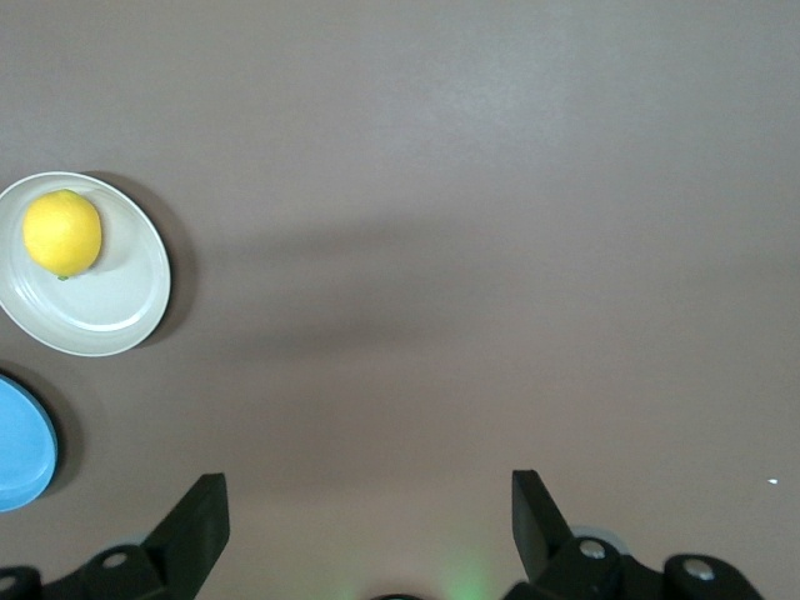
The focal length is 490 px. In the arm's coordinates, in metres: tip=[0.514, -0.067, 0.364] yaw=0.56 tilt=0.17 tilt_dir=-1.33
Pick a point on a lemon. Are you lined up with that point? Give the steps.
Lemon: at (63, 234)
Where the gripper would land: (407, 264)
Error right in the image ~ -0.325 m
Error up in the image ~ 0.042 m
Image right, in the arm's axes = (cos(yaw), sin(yaw)) = (cos(0.56), sin(0.56)) = (0.847, 0.531)
Image up, in the arm's axes = (-sin(yaw), cos(yaw)) = (-0.531, 0.847)
Move = error right * image right + error up * image up = -0.325 * (0.847, 0.531) + 0.042 * (-0.531, 0.847) = (-0.298, -0.137) m
Goal = tip + move = (0.514, -0.067) + (-0.298, -0.137) = (0.216, -0.204) m
Length of the move = sqrt((-0.298)**2 + (-0.137)**2) = 0.328 m
Lined up (within 0.02 m)? 0.328 >= 0.02, so no
